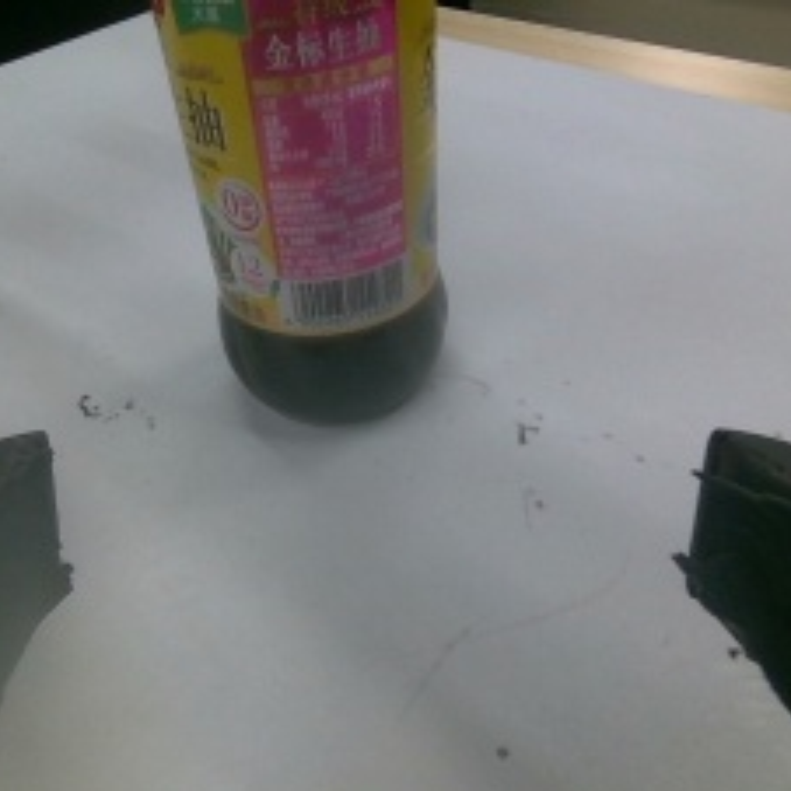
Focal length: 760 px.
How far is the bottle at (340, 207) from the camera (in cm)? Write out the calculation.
True size ≈ 5.5 cm
Edges: (203, 214), (434, 203)
Size in the image = √((434 - 203)² + (214 - 203)²) = 231 px
Depth = focal length × true size / size in the image = 760 × 5.5 / 231 = 18.1 cm
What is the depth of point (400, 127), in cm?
16.2
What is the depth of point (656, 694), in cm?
14.9
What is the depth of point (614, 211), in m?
0.282
